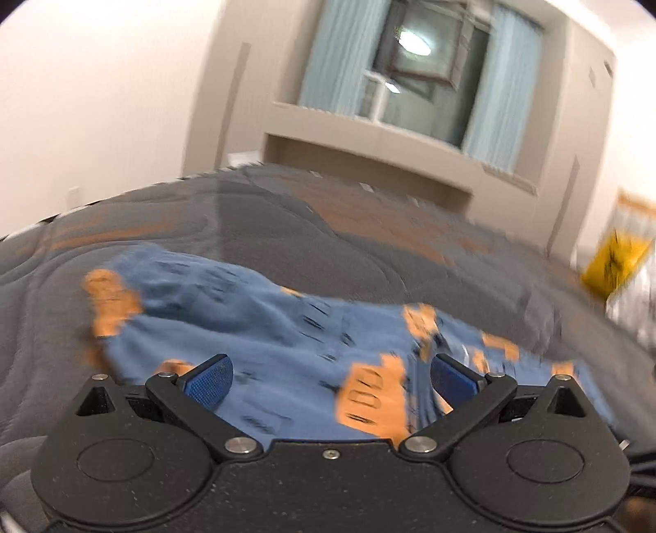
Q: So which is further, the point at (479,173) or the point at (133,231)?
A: The point at (479,173).
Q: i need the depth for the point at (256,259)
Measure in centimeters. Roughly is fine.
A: 35 cm.
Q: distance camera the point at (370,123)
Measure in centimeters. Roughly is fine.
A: 167 cm.
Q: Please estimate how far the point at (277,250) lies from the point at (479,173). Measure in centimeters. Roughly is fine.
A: 176 cm.
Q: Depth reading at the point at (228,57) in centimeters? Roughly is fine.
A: 147 cm.
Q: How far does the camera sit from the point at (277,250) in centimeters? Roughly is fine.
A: 39 cm.
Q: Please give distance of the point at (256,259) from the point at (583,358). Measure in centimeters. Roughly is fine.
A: 48 cm.
